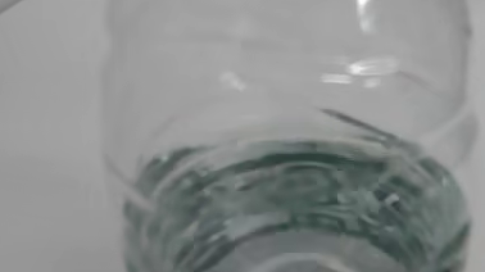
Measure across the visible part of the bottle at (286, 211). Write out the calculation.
Real size ≈ 14.8 cm
Edges: (119, 211), (468, 211)
Size in pixels = 468 − 119 = 349 px
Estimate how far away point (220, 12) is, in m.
0.460
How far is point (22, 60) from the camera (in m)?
0.394
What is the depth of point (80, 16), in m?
0.455
